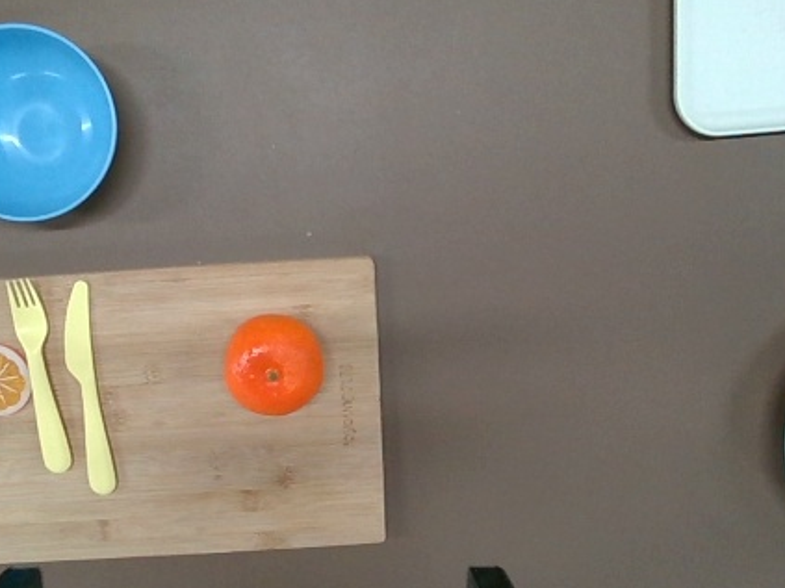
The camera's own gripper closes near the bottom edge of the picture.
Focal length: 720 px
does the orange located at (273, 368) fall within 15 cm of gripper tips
no

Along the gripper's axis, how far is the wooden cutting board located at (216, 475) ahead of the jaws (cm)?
It's 41.3 cm.

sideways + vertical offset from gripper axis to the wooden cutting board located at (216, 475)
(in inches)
Go 2.4 in to the left and 4.2 in down.

